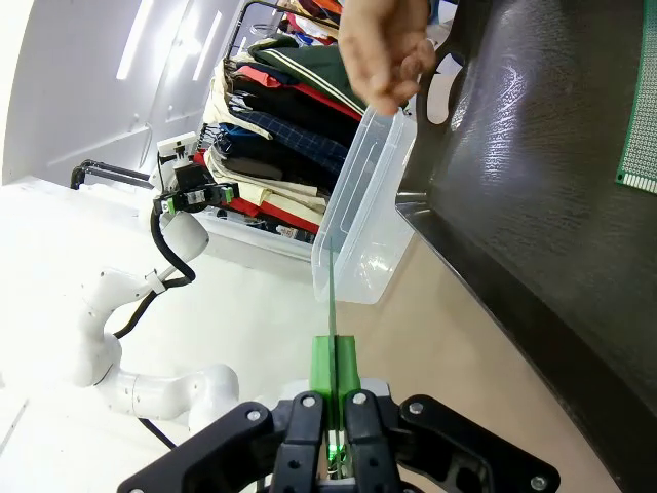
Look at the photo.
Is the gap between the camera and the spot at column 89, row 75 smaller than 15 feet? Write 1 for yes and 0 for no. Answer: 1
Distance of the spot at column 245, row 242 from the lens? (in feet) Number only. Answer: 6.7
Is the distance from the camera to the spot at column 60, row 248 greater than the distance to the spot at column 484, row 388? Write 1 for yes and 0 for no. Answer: 1
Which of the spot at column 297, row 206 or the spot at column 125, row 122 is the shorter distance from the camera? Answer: spot at column 297, row 206
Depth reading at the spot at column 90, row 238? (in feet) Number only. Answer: 5.6
